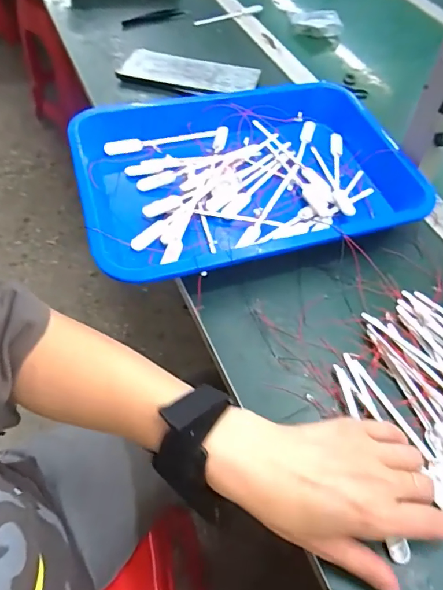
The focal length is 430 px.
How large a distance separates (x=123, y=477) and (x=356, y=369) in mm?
306

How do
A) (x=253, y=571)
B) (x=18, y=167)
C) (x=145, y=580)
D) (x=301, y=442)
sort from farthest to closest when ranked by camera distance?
(x=18, y=167)
(x=253, y=571)
(x=145, y=580)
(x=301, y=442)

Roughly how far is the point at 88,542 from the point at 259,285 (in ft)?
1.215

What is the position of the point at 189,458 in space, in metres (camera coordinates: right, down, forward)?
(-0.020, 0.107, 0.285)

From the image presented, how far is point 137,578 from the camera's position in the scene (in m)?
0.566

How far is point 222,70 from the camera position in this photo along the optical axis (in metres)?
0.636

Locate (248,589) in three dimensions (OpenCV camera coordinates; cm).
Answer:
(5.7, 60.6, 88.8)

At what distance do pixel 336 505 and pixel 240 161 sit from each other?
39.6 cm

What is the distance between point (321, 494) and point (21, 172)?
1557 mm

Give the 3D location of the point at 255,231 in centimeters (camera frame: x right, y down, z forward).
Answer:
(3.8, -6.9, 46.6)

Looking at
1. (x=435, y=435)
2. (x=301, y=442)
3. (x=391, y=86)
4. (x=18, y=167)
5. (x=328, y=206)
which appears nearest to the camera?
(x=301, y=442)

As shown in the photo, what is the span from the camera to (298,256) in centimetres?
46.3

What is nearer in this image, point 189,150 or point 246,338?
point 246,338

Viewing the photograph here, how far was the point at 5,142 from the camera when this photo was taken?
5.326ft

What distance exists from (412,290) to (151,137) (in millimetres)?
361

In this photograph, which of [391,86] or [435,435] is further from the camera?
[391,86]

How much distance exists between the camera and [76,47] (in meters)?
0.697

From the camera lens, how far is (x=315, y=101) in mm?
563

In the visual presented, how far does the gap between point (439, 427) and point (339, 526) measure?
0.141m

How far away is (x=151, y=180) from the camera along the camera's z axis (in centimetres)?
50.1

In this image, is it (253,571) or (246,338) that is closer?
(246,338)

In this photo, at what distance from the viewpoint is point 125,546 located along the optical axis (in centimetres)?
52.6

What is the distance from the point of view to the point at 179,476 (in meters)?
0.307
